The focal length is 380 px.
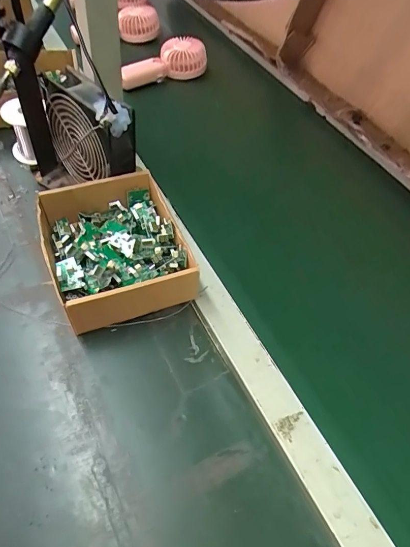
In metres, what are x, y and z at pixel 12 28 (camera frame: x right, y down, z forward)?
(-0.186, -0.235, 0.377)

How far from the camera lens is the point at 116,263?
403 millimetres

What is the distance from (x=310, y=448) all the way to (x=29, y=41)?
18.67 inches

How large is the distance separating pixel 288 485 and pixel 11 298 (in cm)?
32.7

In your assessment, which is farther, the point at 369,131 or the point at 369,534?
the point at 369,131

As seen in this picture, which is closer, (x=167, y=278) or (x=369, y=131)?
(x=167, y=278)

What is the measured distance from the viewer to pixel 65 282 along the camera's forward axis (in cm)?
38.3

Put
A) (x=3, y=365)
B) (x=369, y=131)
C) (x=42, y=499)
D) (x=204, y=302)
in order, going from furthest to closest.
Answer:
(x=369, y=131) → (x=204, y=302) → (x=3, y=365) → (x=42, y=499)

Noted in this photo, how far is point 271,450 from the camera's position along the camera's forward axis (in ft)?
1.101

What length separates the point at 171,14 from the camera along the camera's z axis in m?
1.012

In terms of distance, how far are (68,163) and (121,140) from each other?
10.5cm

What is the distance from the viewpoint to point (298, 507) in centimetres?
30.9

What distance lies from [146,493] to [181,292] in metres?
0.187

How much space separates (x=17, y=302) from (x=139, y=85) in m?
0.495

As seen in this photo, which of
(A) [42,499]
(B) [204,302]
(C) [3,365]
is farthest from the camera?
(B) [204,302]

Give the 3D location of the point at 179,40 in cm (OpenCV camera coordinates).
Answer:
(-5.0, -43.4, 74.1)

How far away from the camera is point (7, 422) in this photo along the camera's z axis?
329mm

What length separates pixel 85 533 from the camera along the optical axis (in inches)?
11.13

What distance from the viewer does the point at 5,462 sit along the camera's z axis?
0.309 m

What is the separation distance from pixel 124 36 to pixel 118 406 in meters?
0.752

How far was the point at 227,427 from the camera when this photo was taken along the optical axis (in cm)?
34.3

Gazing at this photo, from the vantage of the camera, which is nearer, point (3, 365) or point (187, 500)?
point (187, 500)

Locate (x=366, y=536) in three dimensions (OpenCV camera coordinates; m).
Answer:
(0.127, 0.208, 0.296)
